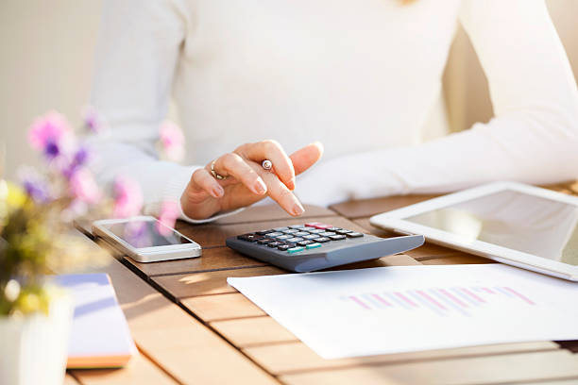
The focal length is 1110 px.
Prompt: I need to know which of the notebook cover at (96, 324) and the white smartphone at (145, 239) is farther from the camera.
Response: The white smartphone

